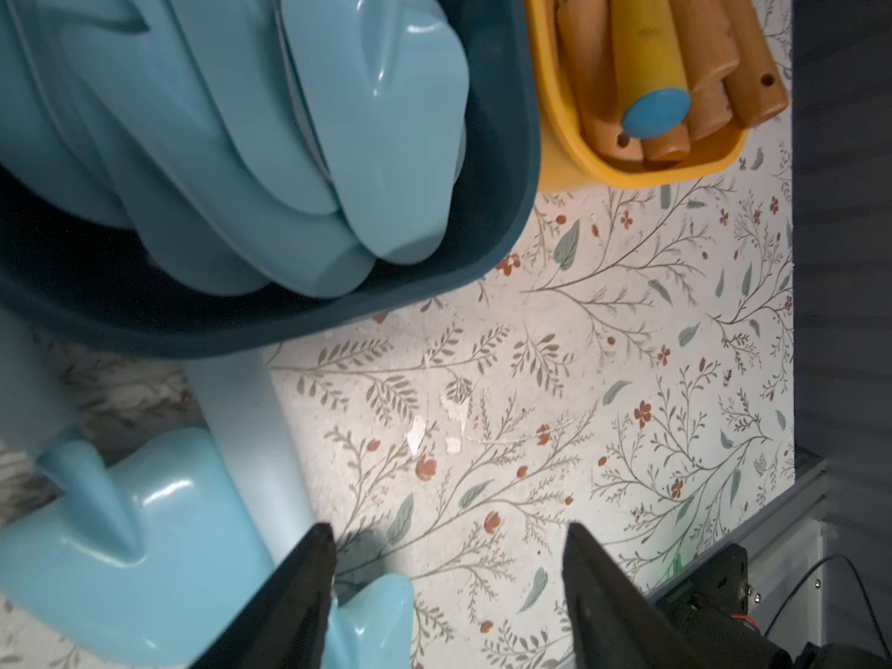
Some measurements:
| hand-frame displacement to the blue box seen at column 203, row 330 | left 6.3 cm, up 4.0 cm, forward 2.7 cm |
| the loose blue shovel distance to camera | 14.9 cm |
| lateral gap from the jaws to the loose blue shovel | left 7.7 cm |
